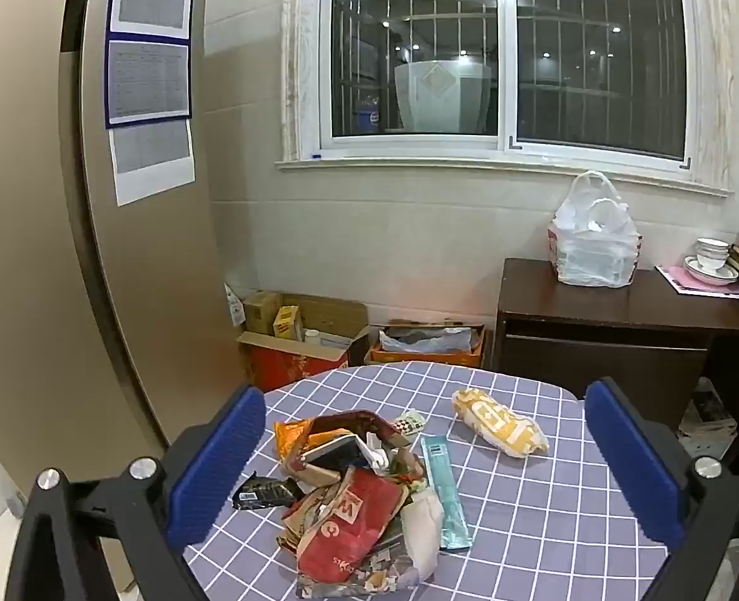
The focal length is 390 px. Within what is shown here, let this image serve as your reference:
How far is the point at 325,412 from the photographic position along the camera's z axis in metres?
0.510

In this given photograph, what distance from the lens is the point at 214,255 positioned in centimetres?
115.1

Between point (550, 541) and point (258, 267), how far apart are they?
5.021 ft

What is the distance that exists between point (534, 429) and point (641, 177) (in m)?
0.997

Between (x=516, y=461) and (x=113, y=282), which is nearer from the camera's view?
(x=516, y=461)

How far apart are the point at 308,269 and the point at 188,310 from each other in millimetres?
583

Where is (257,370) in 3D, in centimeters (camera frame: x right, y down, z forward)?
(-44.6, 27.7, 148.7)

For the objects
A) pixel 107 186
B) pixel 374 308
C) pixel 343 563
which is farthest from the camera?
pixel 374 308

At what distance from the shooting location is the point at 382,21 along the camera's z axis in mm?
1181

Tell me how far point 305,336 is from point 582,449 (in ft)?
4.287

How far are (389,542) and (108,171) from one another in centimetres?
89.4

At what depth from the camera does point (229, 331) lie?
4.133 ft

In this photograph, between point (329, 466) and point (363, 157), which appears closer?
point (329, 466)

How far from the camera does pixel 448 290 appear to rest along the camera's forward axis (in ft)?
4.442

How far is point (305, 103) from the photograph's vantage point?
1297mm

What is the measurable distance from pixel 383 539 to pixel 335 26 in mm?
1585

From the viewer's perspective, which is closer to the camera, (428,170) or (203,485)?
(203,485)

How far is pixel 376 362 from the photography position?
1.268m

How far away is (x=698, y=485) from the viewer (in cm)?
5.0

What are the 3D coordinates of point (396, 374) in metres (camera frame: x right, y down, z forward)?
(0.039, 0.111, 0.577)

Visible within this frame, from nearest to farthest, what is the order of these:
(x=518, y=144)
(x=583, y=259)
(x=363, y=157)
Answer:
1. (x=583, y=259)
2. (x=518, y=144)
3. (x=363, y=157)

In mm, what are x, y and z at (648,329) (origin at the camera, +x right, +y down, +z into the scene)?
(650, 80, 749)

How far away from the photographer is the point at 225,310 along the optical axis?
122.8 centimetres
